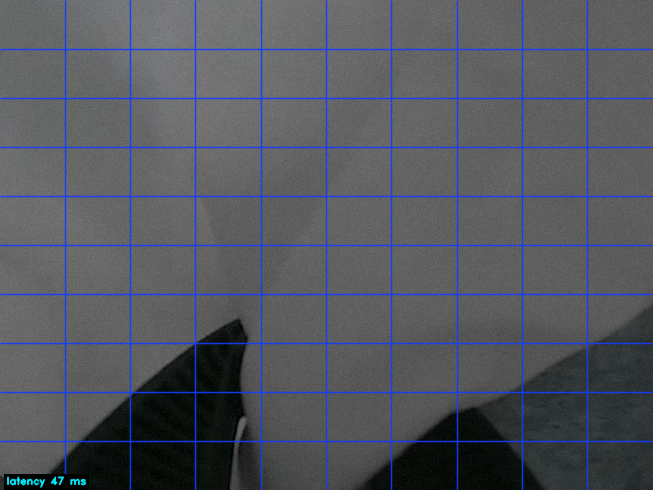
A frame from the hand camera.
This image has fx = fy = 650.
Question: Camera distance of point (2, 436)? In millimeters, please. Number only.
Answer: 160

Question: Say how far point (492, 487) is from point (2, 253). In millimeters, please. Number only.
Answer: 118

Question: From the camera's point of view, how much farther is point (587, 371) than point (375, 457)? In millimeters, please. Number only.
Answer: 78

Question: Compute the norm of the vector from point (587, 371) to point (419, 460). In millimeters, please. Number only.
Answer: 100

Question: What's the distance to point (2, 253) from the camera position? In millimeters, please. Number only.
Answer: 149

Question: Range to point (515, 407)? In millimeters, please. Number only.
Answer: 178

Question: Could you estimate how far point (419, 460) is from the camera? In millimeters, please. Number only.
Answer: 93

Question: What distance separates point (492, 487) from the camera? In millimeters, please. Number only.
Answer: 87

